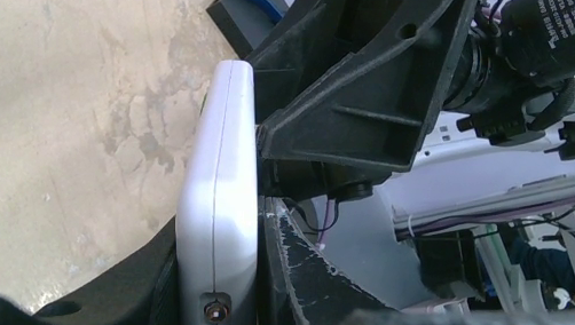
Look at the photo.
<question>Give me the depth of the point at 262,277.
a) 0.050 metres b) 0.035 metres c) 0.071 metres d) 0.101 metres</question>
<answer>d</answer>
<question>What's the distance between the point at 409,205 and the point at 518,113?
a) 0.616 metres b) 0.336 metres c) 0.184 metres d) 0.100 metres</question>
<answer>a</answer>
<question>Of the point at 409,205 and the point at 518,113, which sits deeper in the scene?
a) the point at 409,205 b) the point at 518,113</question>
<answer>a</answer>
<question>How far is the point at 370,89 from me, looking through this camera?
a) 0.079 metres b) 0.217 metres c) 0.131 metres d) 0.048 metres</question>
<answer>b</answer>
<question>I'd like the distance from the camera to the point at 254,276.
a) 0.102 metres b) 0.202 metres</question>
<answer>a</answer>
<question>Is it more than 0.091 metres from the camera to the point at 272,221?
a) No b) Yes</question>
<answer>b</answer>
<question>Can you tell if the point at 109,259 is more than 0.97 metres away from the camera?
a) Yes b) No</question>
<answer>b</answer>
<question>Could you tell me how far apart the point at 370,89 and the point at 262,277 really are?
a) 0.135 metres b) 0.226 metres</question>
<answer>a</answer>
